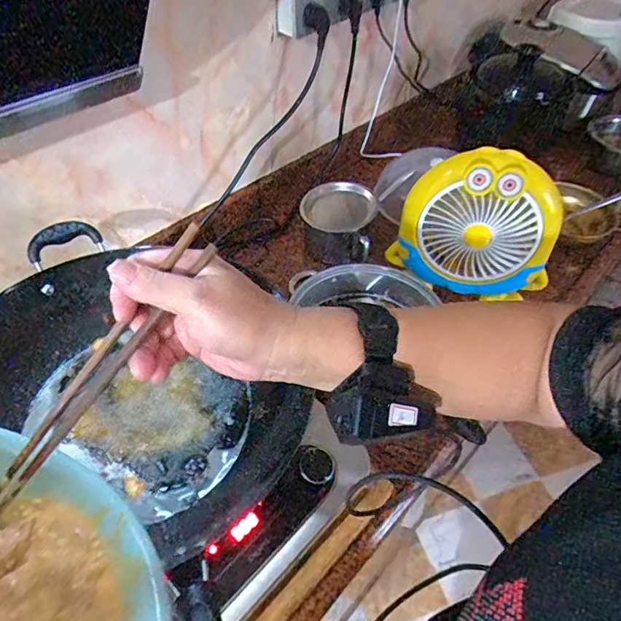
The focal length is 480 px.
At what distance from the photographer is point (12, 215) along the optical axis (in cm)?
68.2

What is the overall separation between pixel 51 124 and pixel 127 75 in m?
0.14

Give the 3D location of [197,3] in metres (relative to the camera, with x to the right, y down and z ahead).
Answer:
(-0.170, -0.460, 0.716)

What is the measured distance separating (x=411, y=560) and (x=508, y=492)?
15.67 inches

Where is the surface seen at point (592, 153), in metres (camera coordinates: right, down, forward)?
(0.816, -0.455, 1.386)

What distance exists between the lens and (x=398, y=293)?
0.81 m

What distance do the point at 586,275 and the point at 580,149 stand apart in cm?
51.6

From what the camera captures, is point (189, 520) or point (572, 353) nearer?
point (572, 353)

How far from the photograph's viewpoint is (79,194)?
0.74 m

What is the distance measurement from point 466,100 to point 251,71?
951mm

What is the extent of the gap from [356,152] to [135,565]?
1.14 m

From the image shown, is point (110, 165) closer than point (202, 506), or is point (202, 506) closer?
point (202, 506)

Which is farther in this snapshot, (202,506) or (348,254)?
(348,254)

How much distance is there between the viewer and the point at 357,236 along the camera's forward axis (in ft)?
2.97

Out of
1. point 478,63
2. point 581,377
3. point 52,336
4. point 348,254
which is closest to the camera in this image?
point 581,377

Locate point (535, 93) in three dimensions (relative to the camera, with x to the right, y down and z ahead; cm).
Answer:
(56.8, -54.8, 120.8)

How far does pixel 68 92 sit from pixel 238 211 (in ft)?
1.33

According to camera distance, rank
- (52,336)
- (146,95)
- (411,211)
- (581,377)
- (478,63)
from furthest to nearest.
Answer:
1. (478,63)
2. (411,211)
3. (146,95)
4. (52,336)
5. (581,377)

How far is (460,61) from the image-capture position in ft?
4.56

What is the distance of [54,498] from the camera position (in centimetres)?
35.5

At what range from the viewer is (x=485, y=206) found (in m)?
0.76

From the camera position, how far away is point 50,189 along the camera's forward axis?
2.314 feet

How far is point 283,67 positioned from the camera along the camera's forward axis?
92.2cm
